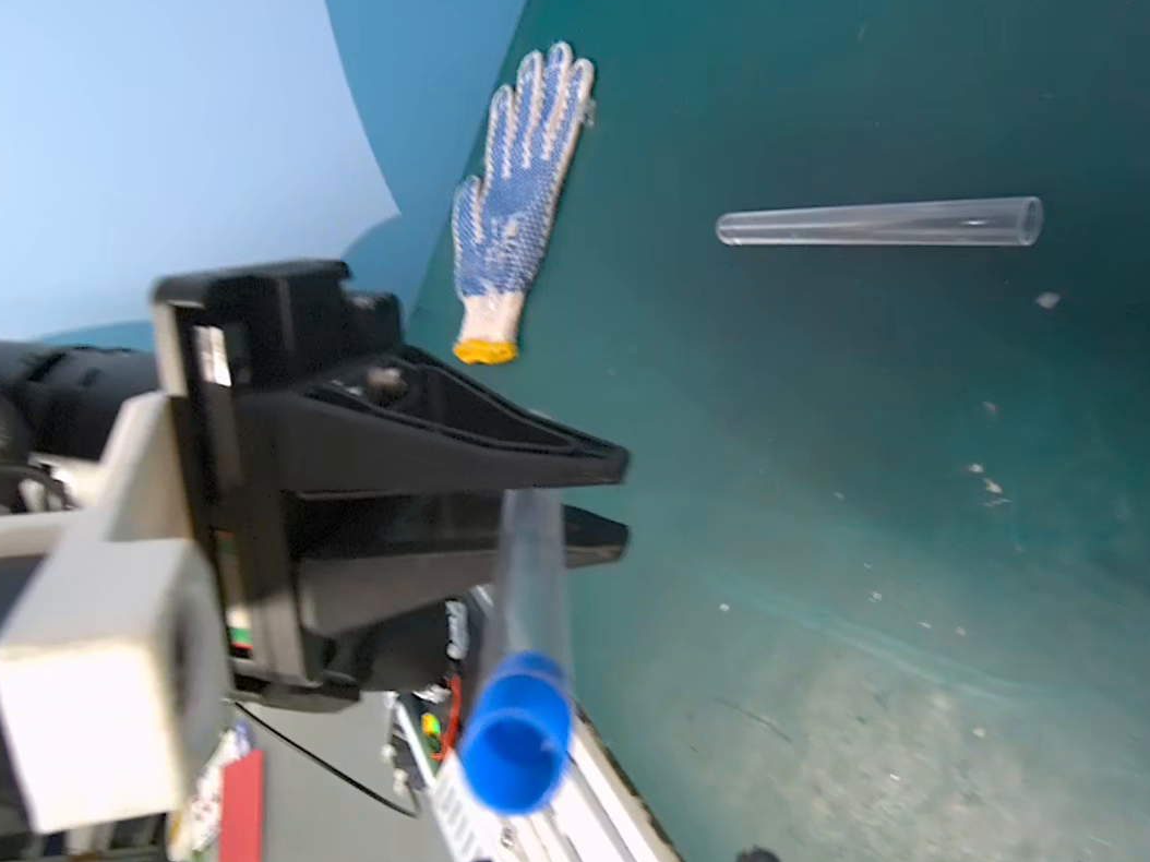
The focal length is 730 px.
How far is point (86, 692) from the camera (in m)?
0.093
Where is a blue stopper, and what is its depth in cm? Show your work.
Location: (518, 734)
Edge pixels: (469, 719), (570, 745)
Apparent size = √((570 − 469)² + (745 − 719)²) = 104 px
Physical size ≈ 1.6 cm
Distance = focal length × physical size ÷ apparent size = 730 × 1.6 ÷ 104 = 11.2 cm
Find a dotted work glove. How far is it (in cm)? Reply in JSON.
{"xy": [504, 212], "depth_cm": 51.9}
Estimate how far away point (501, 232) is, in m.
0.517
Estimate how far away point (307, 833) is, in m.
0.592
